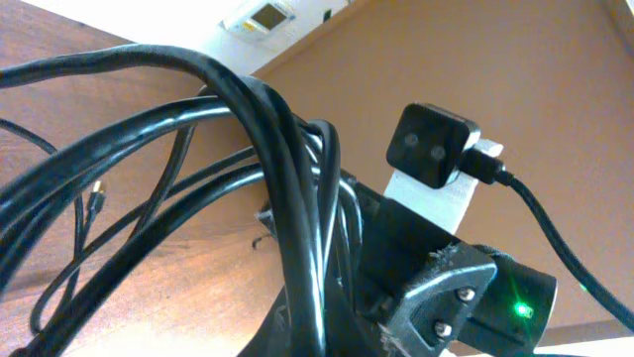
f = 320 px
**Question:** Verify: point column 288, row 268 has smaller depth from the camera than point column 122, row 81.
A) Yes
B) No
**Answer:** A) Yes

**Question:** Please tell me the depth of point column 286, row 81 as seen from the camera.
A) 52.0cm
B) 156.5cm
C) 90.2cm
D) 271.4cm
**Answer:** C) 90.2cm

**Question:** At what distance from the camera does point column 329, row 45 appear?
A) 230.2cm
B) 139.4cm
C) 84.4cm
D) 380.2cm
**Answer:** C) 84.4cm

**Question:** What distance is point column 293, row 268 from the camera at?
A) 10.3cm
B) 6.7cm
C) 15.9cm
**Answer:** B) 6.7cm

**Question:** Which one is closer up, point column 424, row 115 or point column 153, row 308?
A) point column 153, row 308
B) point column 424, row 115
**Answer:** B) point column 424, row 115

